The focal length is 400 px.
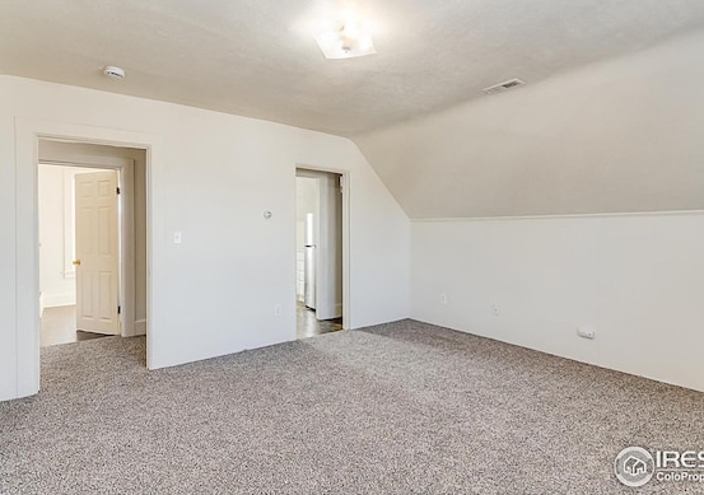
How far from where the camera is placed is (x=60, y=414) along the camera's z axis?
267cm

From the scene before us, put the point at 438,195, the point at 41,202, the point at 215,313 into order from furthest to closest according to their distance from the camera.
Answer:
the point at 41,202 → the point at 438,195 → the point at 215,313

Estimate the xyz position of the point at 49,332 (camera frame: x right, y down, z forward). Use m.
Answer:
(-3.58, 1.01, 4.92)

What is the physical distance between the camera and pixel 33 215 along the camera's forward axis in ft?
9.80

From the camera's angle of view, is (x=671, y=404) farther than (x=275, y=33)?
Yes

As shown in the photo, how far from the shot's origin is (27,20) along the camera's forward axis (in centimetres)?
212

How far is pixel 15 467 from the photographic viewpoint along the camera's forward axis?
2.06m

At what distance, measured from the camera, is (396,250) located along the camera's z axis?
5.21 m

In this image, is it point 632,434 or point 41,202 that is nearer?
point 632,434

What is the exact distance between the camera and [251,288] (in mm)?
4034

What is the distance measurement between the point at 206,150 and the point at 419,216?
8.70 ft

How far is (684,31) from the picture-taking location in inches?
80.0

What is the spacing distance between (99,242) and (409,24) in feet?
14.7

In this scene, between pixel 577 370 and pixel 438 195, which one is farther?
pixel 438 195

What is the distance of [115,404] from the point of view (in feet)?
9.21

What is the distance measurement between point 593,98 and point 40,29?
11.0ft

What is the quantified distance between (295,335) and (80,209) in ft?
10.3

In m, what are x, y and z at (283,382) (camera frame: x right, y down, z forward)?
(-0.53, 1.04, 3.16)

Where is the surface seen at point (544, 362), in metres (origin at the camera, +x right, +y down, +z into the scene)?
(1.71, 1.02, 3.57)

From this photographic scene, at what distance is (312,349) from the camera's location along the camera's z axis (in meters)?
4.01

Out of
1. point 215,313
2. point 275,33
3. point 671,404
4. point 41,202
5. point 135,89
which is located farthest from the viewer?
point 41,202

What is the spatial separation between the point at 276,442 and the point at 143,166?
12.3 ft

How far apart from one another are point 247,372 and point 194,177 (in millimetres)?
1762
